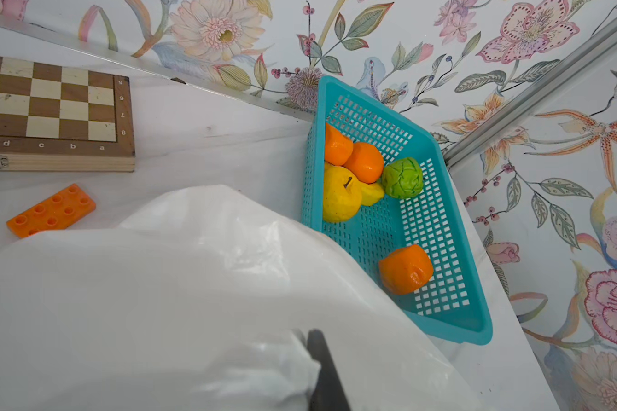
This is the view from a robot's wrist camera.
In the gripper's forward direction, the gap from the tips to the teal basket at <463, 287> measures 24.4 centimetres.
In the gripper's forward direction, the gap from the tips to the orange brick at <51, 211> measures 19.4 centimetres.
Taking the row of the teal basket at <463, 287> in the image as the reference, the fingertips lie below it.
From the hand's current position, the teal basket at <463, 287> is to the right.
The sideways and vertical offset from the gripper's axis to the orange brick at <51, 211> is 24.0 centimetres left and 7.8 centimetres down.
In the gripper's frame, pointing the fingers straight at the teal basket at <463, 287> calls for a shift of 21.9 centimetres right and 22.8 centimetres down.
